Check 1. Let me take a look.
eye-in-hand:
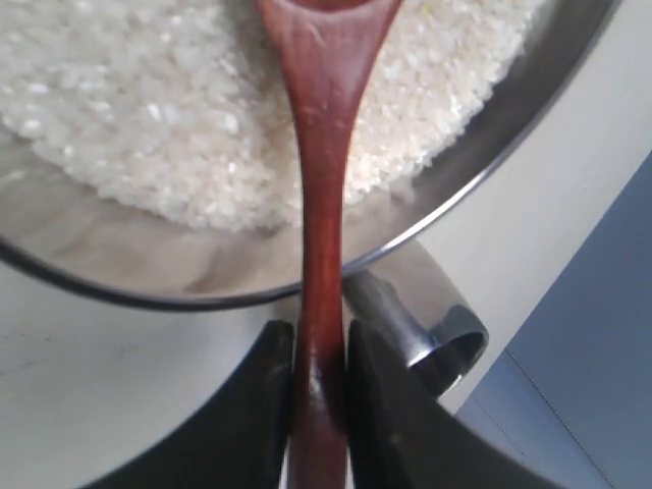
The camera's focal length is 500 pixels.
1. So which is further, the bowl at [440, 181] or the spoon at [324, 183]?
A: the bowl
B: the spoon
A
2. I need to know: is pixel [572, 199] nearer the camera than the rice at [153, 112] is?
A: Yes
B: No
B
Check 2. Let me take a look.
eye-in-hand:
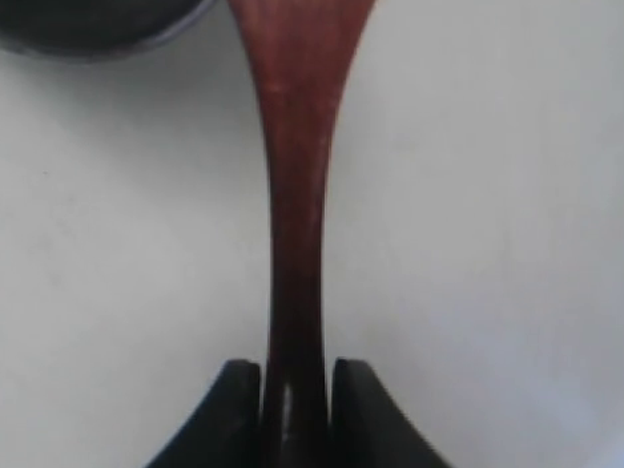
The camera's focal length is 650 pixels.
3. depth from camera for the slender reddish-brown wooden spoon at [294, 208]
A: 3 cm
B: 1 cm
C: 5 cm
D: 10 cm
D
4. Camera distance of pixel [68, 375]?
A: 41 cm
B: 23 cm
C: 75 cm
B
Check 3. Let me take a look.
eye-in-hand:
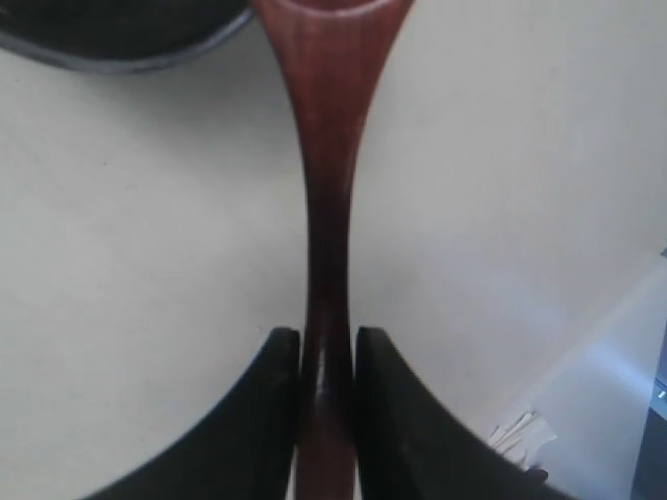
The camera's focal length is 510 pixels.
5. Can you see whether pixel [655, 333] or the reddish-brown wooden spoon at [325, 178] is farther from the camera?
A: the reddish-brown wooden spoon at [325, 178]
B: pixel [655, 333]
B
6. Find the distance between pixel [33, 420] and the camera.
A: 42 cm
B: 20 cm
B
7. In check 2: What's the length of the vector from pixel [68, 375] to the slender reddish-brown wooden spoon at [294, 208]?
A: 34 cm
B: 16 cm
B
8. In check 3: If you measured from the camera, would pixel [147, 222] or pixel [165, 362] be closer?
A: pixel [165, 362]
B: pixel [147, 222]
B
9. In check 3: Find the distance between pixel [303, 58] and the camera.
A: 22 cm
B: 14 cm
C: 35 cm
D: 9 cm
D
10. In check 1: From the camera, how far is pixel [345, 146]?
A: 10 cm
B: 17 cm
A
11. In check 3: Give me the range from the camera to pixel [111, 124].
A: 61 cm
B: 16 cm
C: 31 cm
B
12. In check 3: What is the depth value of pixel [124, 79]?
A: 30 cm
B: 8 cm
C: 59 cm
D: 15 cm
D
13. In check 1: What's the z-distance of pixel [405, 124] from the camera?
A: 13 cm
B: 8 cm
A
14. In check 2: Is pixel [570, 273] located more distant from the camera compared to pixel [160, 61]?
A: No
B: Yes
B
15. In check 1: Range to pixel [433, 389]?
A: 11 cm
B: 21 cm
B
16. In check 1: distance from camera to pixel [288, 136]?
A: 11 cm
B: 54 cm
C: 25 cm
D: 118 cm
A
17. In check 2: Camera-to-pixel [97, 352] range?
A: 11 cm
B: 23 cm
B
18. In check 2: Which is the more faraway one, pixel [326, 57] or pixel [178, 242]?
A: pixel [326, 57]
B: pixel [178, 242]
B
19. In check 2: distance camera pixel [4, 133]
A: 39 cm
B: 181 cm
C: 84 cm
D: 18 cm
D
